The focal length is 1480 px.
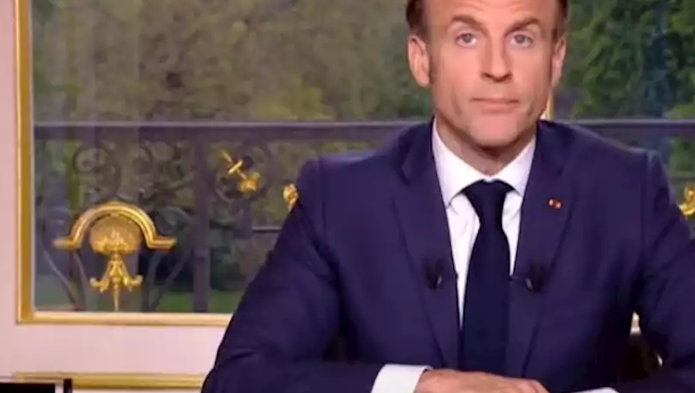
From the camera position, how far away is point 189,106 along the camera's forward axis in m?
3.97

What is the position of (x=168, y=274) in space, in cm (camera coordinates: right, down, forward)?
(-48, 21, 403)

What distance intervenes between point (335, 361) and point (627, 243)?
18.9 inches

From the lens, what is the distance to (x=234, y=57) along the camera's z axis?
3.95 meters

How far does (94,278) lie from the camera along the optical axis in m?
4.06

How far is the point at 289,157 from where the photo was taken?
3.97 metres

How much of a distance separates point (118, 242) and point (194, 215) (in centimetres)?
22

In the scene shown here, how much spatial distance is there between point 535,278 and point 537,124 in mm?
275

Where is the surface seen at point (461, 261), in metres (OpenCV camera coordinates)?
(0.17, 0.10, 2.23)

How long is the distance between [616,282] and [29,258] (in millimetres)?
2201

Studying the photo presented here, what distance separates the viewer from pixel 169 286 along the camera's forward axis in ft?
13.3

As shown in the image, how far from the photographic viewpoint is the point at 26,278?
4034 mm

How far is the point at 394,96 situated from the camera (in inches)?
155

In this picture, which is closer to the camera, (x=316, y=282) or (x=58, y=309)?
(x=316, y=282)

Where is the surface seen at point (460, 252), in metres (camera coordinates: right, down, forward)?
(0.17, 0.09, 2.24)

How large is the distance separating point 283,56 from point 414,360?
1869mm

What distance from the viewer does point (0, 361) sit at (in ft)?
13.2

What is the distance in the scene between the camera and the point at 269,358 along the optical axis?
2.09 m

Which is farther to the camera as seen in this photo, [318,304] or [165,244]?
[165,244]

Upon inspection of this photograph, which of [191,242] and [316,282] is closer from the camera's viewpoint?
[316,282]

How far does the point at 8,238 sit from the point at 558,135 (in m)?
2.08
